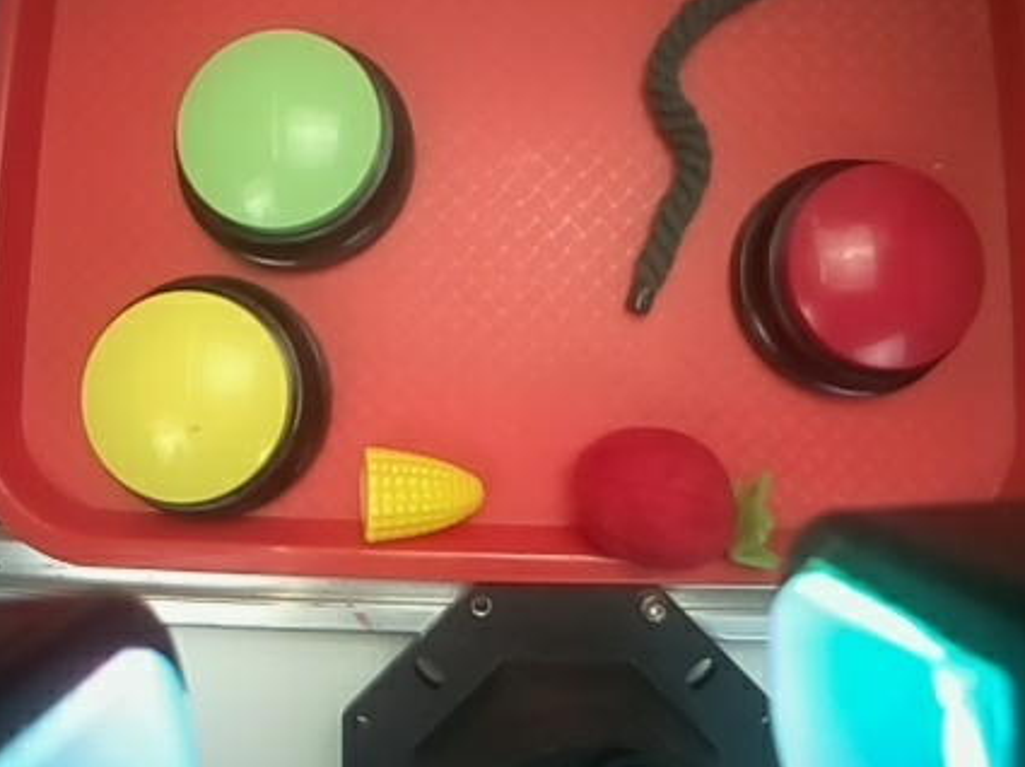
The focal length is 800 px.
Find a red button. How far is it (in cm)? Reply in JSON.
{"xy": [881, 264], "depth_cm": 25.9}
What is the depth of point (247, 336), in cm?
25.3
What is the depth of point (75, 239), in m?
0.295
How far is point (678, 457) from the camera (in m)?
0.254
